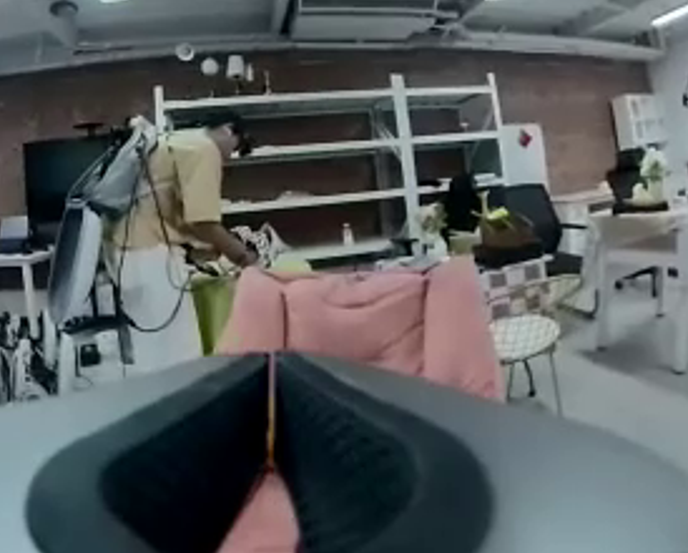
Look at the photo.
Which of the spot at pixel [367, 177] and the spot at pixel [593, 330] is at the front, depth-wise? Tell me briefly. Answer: The spot at pixel [593, 330].
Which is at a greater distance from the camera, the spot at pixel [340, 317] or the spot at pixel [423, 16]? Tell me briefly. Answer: The spot at pixel [423, 16], I'd say.
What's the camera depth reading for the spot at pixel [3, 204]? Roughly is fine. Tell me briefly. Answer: 2.6 metres, roughly.
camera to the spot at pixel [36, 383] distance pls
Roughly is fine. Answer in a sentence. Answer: I'd estimate 1.6 metres.
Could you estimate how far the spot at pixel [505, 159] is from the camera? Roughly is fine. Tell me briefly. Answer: Depth: 3.3 metres.
